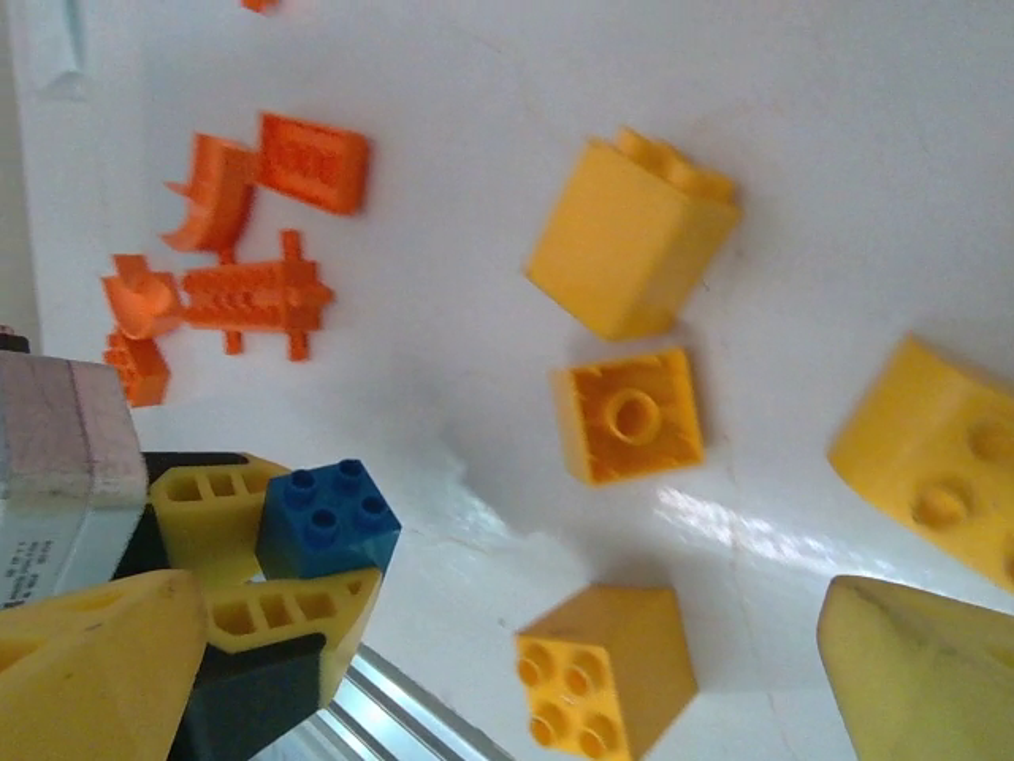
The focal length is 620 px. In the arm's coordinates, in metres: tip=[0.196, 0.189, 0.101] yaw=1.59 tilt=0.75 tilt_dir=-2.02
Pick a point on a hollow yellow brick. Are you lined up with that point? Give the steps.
Hollow yellow brick: pixel (642, 217)
Going straight down, the gripper lands at: (738, 467)
Error right in the picture ≈ -0.013 m
Error up in the picture ≈ 0.062 m
Picture right, in the arm's axes = (cos(yaw), sin(yaw)) = (cos(1.59), sin(1.59)) = (-0.019, 1.000)
Picture up, in the arm's axes = (-sin(yaw), cos(yaw)) = (-1.000, -0.019)
Move = error right × picture right + error up × picture up = -0.013 × (-0.019, 1.000) + 0.062 × (-1.000, -0.019) = (-0.062, -0.014) m
Target = tip + move = (0.196, 0.189) + (-0.062, -0.014) = (0.134, 0.175) m
Distance to move = √((-0.062)² + (-0.014)²) = 0.064 m
Lined up (within 0.02 m)? 0.064 ≥ 0.02, so no
